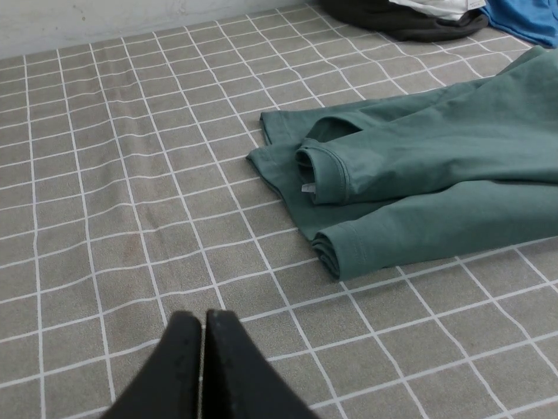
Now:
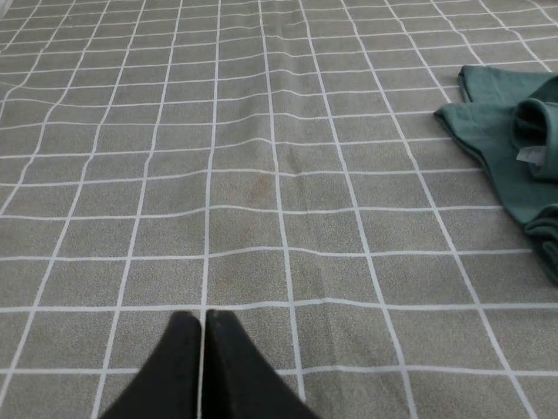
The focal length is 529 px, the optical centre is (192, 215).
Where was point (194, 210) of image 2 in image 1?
[83, 278]
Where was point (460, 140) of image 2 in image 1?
[265, 179]
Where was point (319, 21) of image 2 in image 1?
[149, 80]
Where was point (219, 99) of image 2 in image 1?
[82, 169]
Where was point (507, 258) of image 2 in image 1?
[304, 267]
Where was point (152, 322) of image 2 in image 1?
[71, 378]
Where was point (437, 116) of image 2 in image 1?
[248, 160]
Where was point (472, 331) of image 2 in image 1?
[287, 326]
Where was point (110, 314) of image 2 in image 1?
[37, 380]
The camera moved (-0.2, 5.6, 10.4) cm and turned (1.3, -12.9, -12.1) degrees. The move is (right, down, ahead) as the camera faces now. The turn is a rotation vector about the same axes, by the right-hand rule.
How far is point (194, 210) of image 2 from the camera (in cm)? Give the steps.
Same point in image 1: (83, 278)
Lens distortion: small
Without the rotation = (83, 278) rotated by (-1.3, 12.9, 12.1) degrees = (191, 277)
Parallax in y = 277 - 210 = 67 px
Pixels from centre = 277 - 215 = 62 px
Depth = (focal length · move down - pixels from centre · move ahead) / parallax = (529 · 5.6 - 62 · 10.4) / 67 = (2962.4 - 644.8) / 67 = 2317.6 / 67 = 34.6 cm
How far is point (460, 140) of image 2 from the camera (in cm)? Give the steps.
Same point in image 1: (265, 179)
Lens distortion: small
Without the rotation = (265, 179) rotated by (-1.3, 12.9, 12.1) degrees = (397, 219)
Parallax in y = 219 - 140 = 79 px
Pixels from centre = 219 - 215 = 4 px
Depth = (focal length · move down - pixels from centre · move ahead) / parallax = (529 · 5.6 - 4 · 10.4) / 79 = (2962.4 - 41.6) / 79 = 2920.8 / 79 = 37.0 cm
